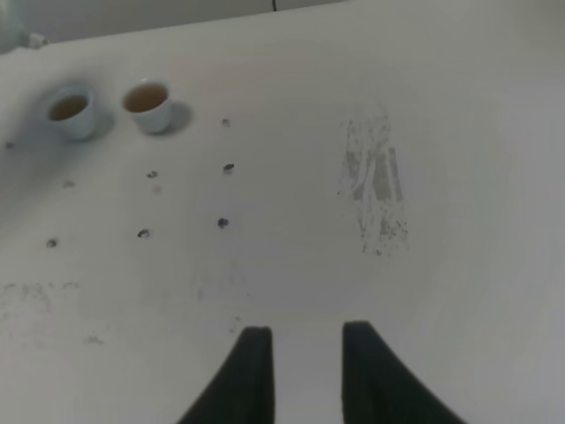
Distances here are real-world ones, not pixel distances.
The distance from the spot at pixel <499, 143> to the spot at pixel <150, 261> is 33.6 cm.
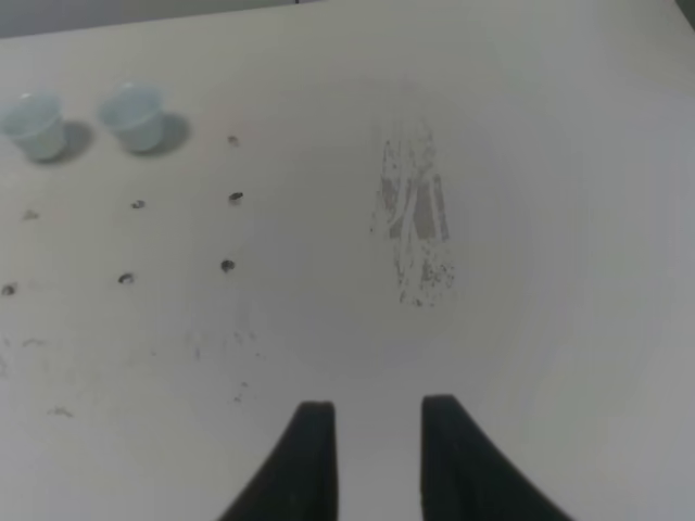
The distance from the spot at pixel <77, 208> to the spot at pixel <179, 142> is 10.1 cm.
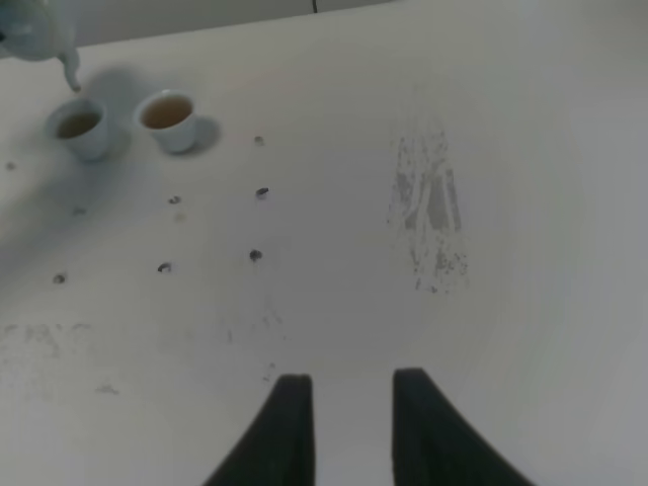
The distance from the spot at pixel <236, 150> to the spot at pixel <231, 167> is 2.2 cm.
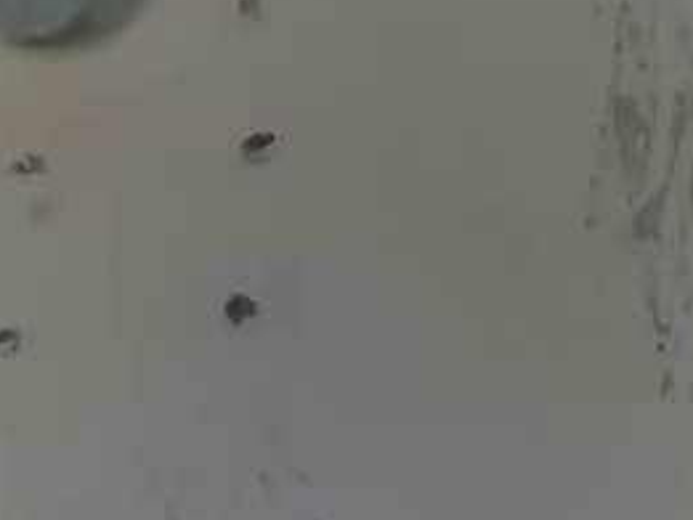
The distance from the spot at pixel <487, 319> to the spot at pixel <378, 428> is 4.7 cm.
